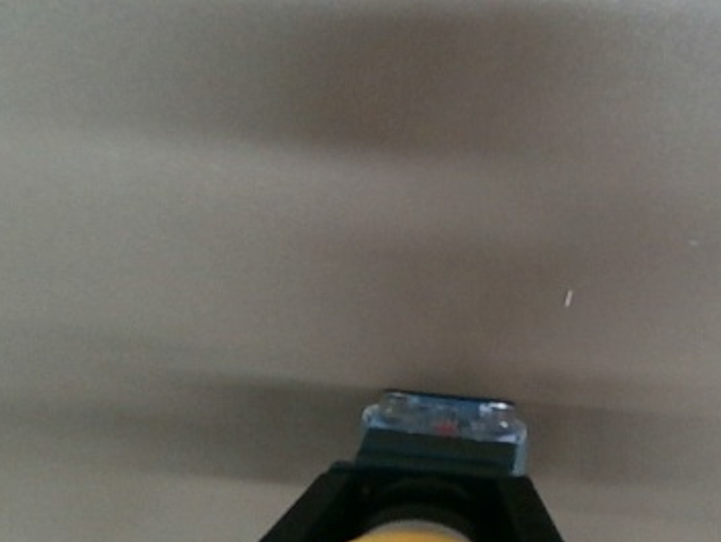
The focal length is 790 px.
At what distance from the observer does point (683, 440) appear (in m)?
0.18

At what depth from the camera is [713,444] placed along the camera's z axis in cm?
18.2

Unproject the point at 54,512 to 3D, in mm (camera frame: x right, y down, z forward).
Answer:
(-76, 60, 215)

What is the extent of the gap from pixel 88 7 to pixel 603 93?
109mm

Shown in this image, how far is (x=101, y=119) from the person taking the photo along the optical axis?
179 millimetres

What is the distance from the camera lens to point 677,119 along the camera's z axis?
15.9 centimetres

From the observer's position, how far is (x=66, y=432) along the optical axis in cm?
20.6

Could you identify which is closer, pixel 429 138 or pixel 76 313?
pixel 429 138

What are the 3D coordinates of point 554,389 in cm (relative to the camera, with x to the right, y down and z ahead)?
(4.6, 2.8, 18.4)

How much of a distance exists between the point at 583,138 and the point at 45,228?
0.398 ft

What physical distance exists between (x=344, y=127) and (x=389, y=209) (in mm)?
20

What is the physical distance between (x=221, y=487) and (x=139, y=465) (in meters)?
0.02

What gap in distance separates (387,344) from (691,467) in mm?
80

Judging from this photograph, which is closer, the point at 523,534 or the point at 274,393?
the point at 523,534

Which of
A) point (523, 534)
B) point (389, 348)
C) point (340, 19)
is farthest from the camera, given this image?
point (389, 348)

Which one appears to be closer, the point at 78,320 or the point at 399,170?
the point at 399,170

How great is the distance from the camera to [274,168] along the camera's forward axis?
0.18 meters

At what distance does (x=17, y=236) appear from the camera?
0.625 feet

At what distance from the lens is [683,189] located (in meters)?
0.16

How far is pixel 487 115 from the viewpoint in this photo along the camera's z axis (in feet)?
0.54

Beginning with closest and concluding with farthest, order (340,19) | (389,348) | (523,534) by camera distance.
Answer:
(523,534)
(340,19)
(389,348)

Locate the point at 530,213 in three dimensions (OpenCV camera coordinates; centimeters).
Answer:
(3.7, -1.3, 17.1)

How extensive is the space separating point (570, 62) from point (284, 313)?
0.280 ft
